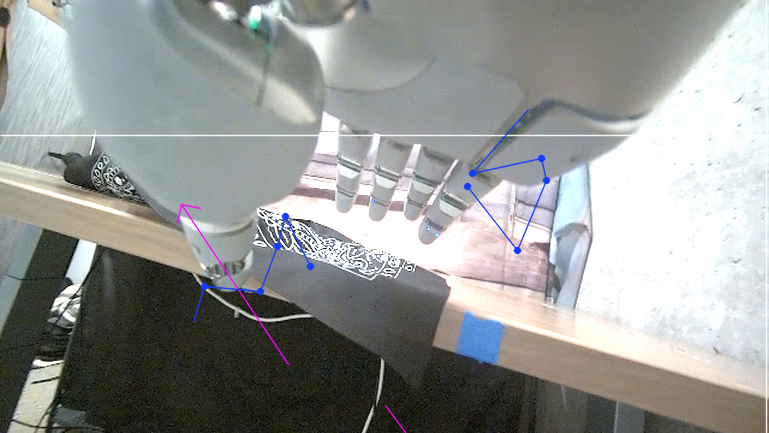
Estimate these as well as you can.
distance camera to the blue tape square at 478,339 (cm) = 15.9
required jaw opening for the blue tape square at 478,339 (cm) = 2.5
